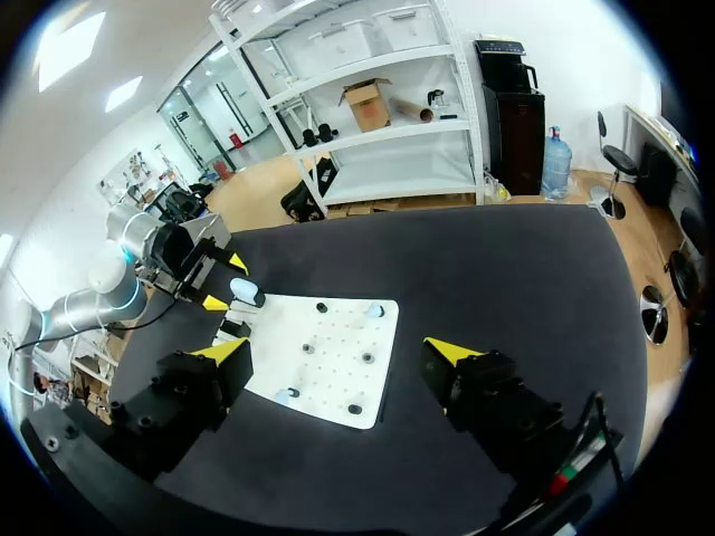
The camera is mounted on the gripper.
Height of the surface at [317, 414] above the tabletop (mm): 0
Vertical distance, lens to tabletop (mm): 261
